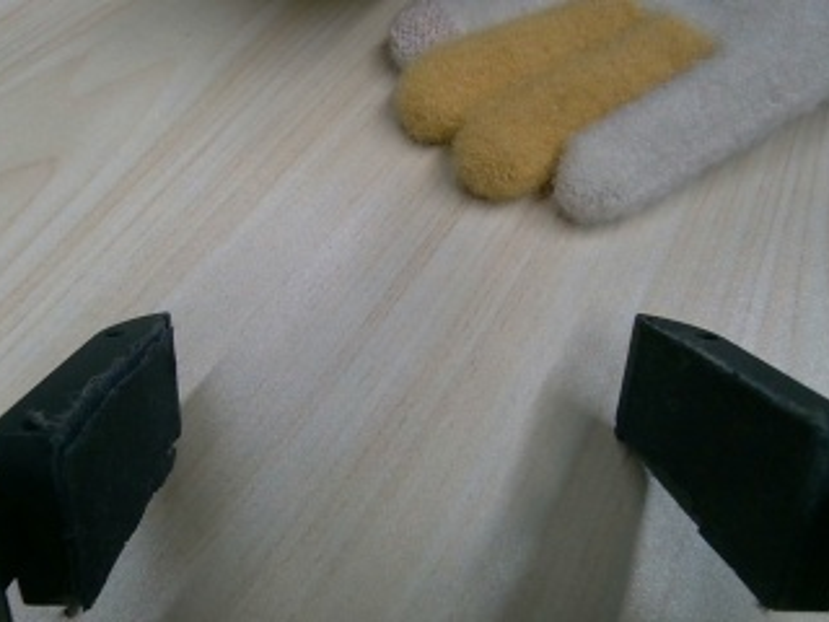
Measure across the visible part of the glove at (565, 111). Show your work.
True span ≈ 9.1 cm
Endpoints: (400, 111), (806, 111)
Apparent span = 806 − 400 = 406 px
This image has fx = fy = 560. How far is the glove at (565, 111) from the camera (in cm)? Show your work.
Depth = focal length × true span / apparent span = 560 × 9.1 / 406 = 12.6 cm
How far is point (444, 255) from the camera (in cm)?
12.0
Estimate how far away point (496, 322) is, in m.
0.113
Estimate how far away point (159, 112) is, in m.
0.140
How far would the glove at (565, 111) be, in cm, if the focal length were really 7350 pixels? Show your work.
Depth = focal length × true span / apparent span = 7350 × 9.1 / 406 = 164.7 cm
